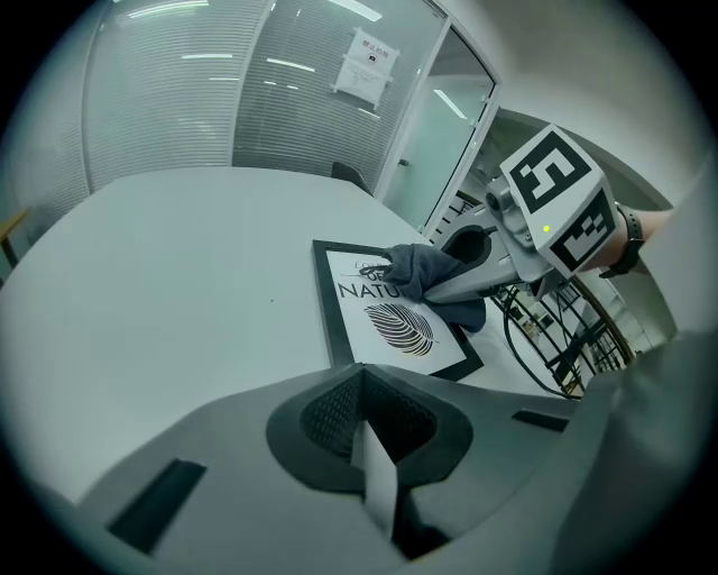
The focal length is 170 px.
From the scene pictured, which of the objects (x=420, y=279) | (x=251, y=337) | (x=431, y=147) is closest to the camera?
(x=251, y=337)

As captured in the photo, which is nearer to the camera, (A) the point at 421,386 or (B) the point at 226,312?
(A) the point at 421,386

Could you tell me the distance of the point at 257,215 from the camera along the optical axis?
0.781 ft

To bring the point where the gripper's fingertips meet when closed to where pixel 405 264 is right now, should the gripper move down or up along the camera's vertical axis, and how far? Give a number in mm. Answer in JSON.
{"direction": "up", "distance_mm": 73}

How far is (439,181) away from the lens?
1.84 metres

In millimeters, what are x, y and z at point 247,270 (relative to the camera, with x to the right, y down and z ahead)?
(-111, -15, 149)

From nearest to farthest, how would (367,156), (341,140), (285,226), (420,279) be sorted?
(420,279)
(285,226)
(341,140)
(367,156)

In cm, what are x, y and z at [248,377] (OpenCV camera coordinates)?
(-6.8, 5.7, 8.5)

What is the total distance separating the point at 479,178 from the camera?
3.52 metres

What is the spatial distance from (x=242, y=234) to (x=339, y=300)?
15.7 cm

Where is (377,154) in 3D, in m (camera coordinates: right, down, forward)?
(0.143, -1.058, 1.172)

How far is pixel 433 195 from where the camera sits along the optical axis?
6.412 feet

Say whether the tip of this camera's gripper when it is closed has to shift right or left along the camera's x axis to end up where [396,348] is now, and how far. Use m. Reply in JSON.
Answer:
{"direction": "right", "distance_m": 0.023}

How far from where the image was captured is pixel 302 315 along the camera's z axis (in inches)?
5.31

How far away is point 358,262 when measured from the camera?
218mm

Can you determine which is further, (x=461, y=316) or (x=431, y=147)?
(x=431, y=147)

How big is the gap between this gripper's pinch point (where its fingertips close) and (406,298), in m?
0.10

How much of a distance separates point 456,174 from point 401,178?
2.631 ft

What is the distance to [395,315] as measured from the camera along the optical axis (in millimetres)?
168

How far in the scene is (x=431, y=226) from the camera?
6.902ft

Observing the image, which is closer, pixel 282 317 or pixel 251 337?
pixel 251 337

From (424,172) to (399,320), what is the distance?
2479 mm

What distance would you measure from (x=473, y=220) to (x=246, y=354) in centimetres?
24.1

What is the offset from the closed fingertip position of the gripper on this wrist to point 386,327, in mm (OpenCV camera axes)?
(16, -15, 41)

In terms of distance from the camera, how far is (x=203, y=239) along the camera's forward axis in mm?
157

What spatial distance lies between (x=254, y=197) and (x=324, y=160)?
1.03m

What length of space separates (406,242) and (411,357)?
0.27m
